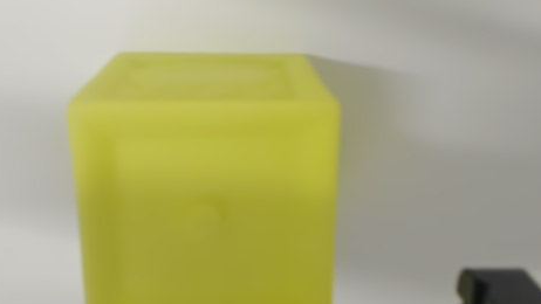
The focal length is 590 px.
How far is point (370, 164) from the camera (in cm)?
17.7
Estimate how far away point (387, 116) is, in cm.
17.2
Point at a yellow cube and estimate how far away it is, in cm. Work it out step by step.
Pixel: (207, 152)
Edge pixels: (77, 195), (334, 195)
Span in the image = 334 - 77 = 257 px
Actual span ≈ 5.5 cm
Depth = focal length * actual span / span in the image = 590 * 5.5 / 257 = 12.6 cm
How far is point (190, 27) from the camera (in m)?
0.165
